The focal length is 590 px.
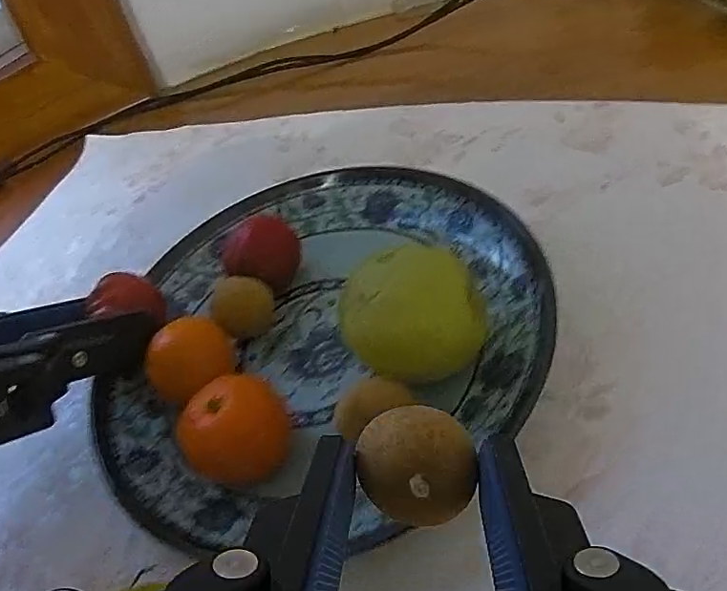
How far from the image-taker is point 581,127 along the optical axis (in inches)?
10.95

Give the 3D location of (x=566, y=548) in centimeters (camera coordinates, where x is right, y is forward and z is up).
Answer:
(3.0, 8.0, -3.9)

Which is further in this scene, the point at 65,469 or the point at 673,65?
the point at 673,65

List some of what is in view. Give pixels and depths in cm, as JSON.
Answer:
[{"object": "brown kiwi", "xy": [416, 465], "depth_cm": 10.7}]

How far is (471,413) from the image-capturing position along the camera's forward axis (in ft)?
0.575

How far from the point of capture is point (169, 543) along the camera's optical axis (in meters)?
0.161

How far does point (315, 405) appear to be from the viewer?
0.199 m

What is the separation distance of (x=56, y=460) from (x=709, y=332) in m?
0.258

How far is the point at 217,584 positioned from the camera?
0.075 metres

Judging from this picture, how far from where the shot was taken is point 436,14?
396mm

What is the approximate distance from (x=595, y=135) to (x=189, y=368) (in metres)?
0.217

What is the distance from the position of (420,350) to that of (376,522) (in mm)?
50

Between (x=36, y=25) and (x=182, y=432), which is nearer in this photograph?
(x=182, y=432)

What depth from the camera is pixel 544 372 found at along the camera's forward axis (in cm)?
16.3

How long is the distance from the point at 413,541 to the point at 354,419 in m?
0.040

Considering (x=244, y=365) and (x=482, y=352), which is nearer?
(x=482, y=352)

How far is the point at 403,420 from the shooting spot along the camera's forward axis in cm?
11.5

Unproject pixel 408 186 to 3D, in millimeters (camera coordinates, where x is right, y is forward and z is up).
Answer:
(19, 250, 47)
